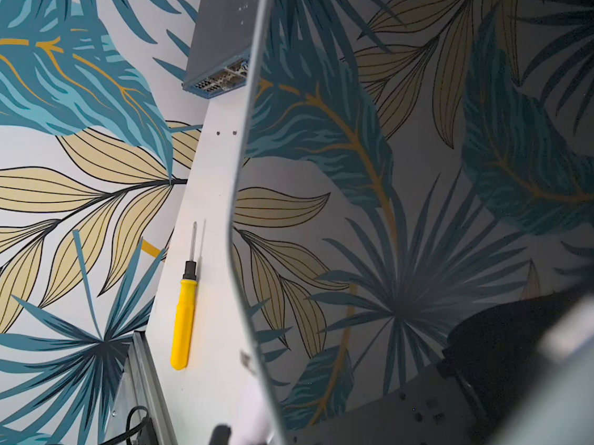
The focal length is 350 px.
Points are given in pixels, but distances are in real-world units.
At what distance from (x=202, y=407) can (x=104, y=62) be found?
48.9 cm

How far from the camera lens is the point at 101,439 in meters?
0.597

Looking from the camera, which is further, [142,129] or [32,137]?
[142,129]

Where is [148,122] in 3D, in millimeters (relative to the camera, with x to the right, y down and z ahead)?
(-248, -154, 562)

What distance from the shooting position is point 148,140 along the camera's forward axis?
1.857 feet

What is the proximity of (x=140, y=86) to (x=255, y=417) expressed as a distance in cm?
57.5

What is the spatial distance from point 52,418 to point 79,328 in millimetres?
163

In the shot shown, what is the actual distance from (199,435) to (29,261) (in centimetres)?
40.3

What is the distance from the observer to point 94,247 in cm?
54.3

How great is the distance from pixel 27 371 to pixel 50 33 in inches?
19.66

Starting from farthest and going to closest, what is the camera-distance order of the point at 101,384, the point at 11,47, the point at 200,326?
the point at 101,384
the point at 11,47
the point at 200,326

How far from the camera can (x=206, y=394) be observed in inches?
12.40

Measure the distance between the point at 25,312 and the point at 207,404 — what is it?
404 mm

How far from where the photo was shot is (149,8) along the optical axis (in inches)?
21.27

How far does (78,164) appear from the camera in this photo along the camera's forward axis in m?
0.514

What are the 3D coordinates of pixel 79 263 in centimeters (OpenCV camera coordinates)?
(-36.3, 6.3, 53.3)

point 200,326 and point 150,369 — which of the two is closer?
point 200,326

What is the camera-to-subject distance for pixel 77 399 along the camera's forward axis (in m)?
0.563

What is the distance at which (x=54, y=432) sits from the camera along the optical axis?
0.549 metres

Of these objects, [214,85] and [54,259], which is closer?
[214,85]

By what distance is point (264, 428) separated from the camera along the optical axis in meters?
0.089

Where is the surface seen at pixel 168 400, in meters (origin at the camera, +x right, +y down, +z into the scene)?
(-0.153, 0.197, 0.389)

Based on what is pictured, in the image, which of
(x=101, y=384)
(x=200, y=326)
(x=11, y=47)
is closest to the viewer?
(x=200, y=326)
